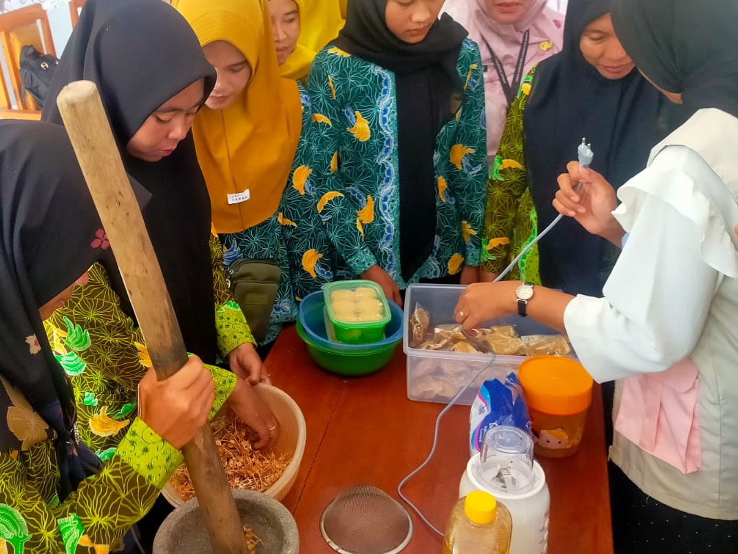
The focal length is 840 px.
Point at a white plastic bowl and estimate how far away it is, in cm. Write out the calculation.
Pixel: (281, 446)
Edge pixels: (173, 506), (301, 415)
Apparent size = sqrt((301 - 173)^2 + (506 - 415)^2) = 157 px
True size ≈ 29.3 cm
Depth = focal length * true size / apparent size = 840 * 29.3 / 157 = 156.8 cm
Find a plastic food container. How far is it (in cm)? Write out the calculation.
Pixel: (456, 365)
Edge pixels: (405, 347), (568, 358)
Apparent size = sqrt((568 - 405)^2 + (358 - 347)^2) = 163 px
True size ≈ 31.8 cm
Depth = focal length * true size / apparent size = 840 * 31.8 / 163 = 163.9 cm
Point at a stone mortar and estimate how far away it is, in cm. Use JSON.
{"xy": [197, 547], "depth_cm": 122.1}
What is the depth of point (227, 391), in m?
1.495
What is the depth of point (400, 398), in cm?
165.7
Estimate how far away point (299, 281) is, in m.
2.197
